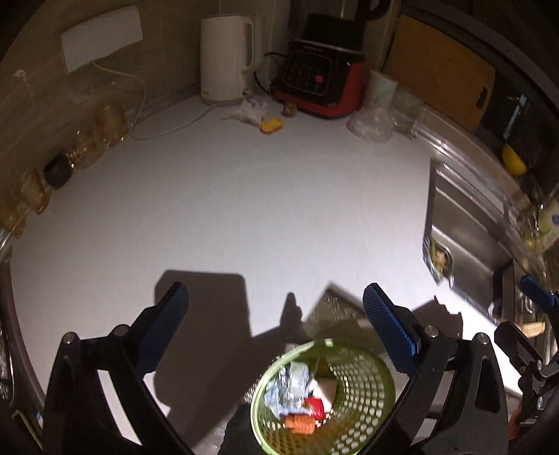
Query: Find the distance between the spot at pixel x=398, y=346 and the camera.
A) 46 mm B) 141 mm C) 67 mm D) 97 mm
Result: C) 67 mm
Query: Is the spot at pixel x=241, y=86 located more distant from the camera compared to the spot at pixel x=250, y=203?
A) Yes B) No
Result: A) Yes
Query: what is distance between the spot at pixel x=216, y=271 and the spot at pixel x=398, y=346
A) 203 mm B) 115 mm C) 66 mm
Result: A) 203 mm
